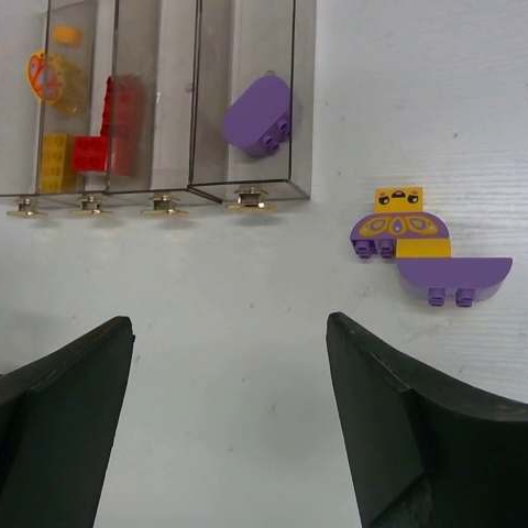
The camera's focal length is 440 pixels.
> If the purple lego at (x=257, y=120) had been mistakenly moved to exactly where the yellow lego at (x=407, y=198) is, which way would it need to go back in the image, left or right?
left
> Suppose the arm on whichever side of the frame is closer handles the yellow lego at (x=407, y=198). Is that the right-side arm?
yes
